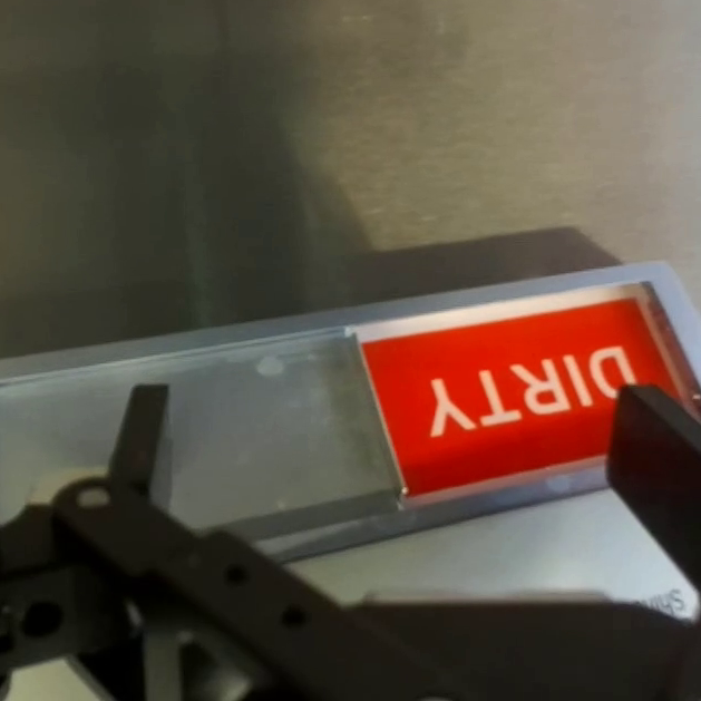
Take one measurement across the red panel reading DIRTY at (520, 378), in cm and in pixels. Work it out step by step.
True size: about 3.5 cm
Edges: (508, 320), (540, 469)
Apparent size = sqrt((540 - 508)^2 + (469 - 320)^2) = 152 px
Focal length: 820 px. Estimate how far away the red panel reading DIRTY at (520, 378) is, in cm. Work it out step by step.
Depth = focal length * true size / apparent size = 820 * 3.5 / 152 = 18.9 cm
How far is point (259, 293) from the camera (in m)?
0.197
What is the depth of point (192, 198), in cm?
20.5
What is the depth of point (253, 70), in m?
0.225
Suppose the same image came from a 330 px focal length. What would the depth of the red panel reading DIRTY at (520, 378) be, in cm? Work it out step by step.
Depth = focal length * true size / apparent size = 330 * 3.5 / 152 = 7.6 cm
